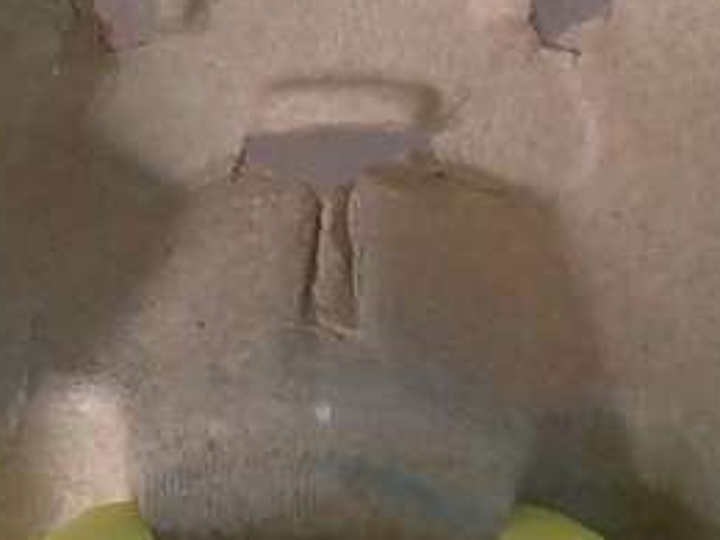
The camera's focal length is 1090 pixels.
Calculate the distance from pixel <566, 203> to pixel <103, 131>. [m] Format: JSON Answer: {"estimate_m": 0.045}
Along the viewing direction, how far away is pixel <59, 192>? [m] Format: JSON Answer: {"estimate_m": 0.099}
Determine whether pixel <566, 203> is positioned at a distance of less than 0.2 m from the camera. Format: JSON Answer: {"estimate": true}
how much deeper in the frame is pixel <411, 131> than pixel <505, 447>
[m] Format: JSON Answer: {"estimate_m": 0.027}
